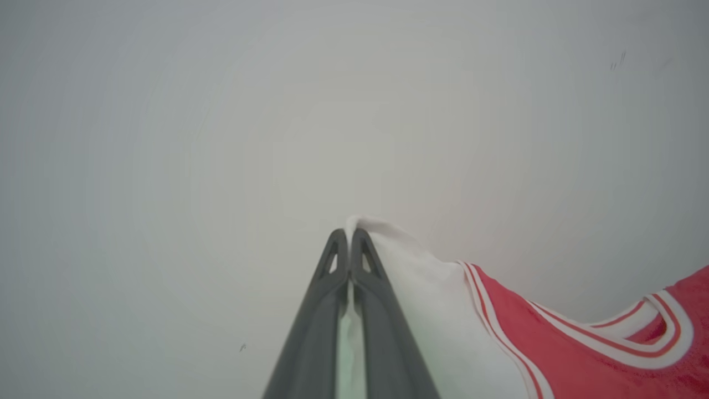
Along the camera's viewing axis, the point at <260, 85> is 364 millimetres out.
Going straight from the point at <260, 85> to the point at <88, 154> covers 233 millimetres.
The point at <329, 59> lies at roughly 375 millimetres from the camera.
